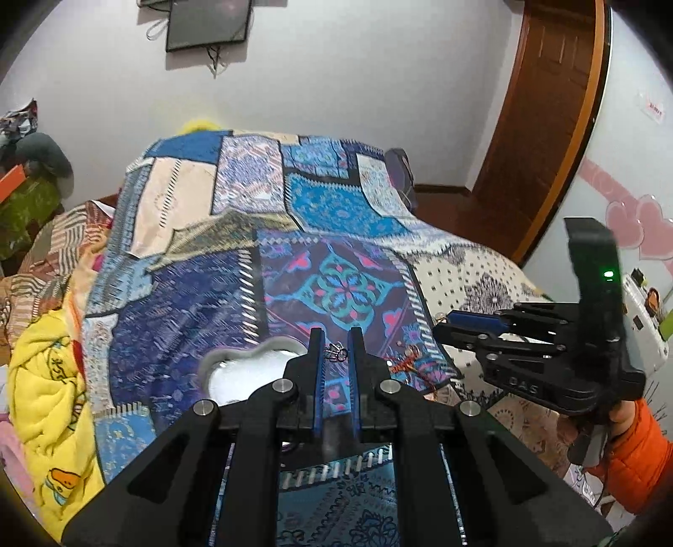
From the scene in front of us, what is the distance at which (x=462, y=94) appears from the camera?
138.2 cm

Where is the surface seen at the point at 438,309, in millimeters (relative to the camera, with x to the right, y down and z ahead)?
(135, 51, 325)

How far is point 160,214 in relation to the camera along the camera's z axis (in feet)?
1.396

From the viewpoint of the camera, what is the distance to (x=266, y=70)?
97.8 cm

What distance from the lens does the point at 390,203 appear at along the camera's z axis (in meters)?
0.706

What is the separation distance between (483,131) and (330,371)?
2.272 m

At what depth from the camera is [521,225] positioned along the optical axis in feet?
5.015

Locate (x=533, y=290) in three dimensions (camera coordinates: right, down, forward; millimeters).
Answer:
(342, 35, 356)

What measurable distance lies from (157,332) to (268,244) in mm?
178

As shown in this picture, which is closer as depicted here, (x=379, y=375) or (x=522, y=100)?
(x=379, y=375)

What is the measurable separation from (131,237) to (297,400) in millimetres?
486

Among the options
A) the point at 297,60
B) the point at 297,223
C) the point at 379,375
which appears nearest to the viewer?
the point at 379,375

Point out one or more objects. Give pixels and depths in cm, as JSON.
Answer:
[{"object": "gray dish", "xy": [235, 357], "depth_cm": 20.6}, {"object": "patchwork bedspread", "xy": [336, 202], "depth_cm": 63.0}]

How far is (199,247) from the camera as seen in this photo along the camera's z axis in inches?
13.22

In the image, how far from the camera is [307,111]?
1232 mm

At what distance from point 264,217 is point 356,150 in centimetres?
45.3

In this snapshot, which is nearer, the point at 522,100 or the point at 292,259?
the point at 292,259

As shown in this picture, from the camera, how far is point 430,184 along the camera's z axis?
1929 mm
